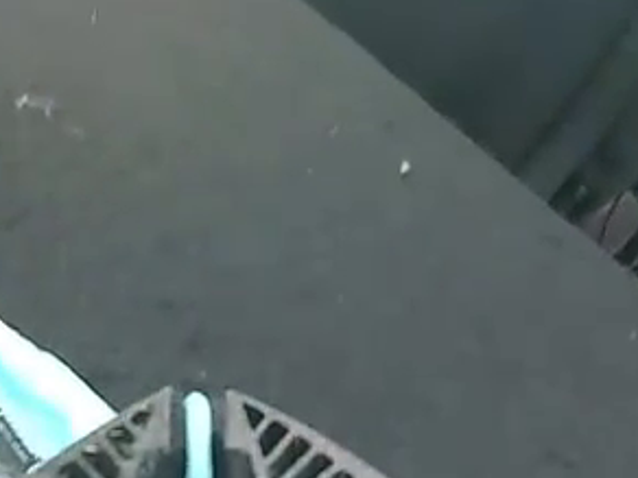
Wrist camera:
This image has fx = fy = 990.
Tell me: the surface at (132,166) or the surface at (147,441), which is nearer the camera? surface at (147,441)
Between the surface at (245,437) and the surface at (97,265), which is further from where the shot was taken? surface at (97,265)
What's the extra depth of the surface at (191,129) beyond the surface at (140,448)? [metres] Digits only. 0.355
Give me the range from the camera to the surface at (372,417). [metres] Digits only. 0.401
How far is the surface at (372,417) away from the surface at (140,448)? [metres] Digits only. 0.289
